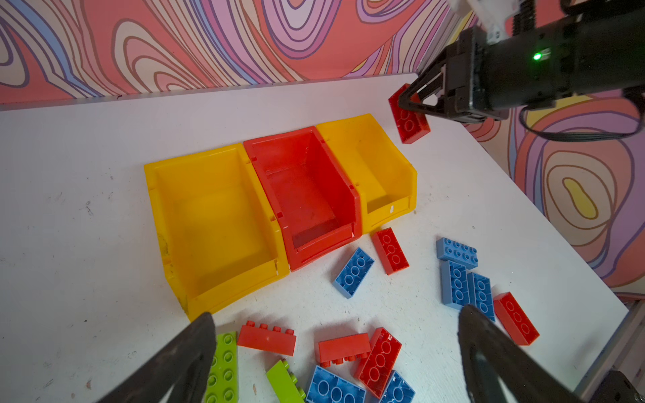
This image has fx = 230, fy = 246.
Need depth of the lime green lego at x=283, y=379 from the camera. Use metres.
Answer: 0.243 metres.
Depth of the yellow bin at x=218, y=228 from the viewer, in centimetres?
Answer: 33.3 centimetres.
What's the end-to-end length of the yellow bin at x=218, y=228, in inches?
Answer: 7.2 inches.
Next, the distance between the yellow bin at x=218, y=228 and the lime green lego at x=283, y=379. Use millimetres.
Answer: 201 millimetres.
